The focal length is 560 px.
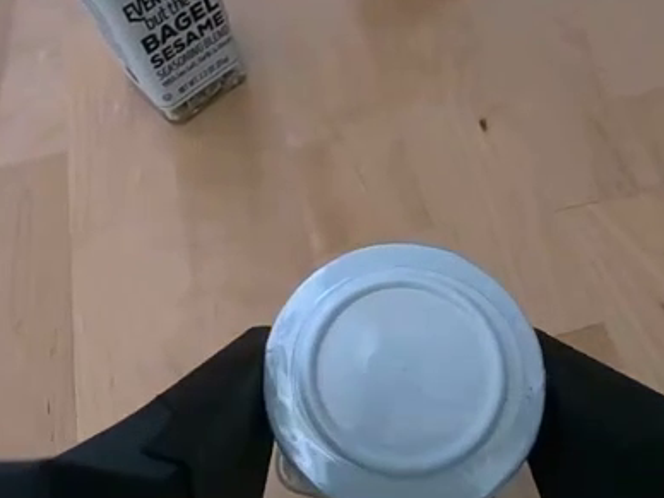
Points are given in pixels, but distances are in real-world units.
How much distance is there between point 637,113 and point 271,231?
158 mm

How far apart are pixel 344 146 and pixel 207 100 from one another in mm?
65

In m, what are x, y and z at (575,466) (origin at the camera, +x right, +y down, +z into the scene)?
(0.034, 0.031, 0.076)

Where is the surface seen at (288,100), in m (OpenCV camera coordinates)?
(-0.019, -0.065, 0.244)

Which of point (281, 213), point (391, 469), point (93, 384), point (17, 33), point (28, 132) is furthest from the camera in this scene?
point (17, 33)

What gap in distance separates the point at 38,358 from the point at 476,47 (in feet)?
0.723

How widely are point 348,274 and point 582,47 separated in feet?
0.677

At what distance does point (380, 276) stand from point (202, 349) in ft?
0.411

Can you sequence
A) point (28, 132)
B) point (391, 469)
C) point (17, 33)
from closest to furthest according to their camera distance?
point (391, 469), point (28, 132), point (17, 33)

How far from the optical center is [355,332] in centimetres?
8.8

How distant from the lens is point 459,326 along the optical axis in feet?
0.284

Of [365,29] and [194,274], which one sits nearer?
[194,274]

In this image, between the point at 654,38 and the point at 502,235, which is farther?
the point at 654,38

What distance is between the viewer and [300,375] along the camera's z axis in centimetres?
8.5

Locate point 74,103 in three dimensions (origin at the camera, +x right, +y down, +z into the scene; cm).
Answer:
(-11.6, -6.6, 25.4)

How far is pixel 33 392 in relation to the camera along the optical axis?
0.652 ft

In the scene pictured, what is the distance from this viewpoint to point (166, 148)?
0.239m

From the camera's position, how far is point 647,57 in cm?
23.7

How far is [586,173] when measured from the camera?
0.216 meters

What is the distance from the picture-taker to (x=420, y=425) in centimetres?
8.1

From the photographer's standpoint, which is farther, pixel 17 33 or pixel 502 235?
pixel 17 33

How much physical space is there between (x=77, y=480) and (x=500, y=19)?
0.861 feet

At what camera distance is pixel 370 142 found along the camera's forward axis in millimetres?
231
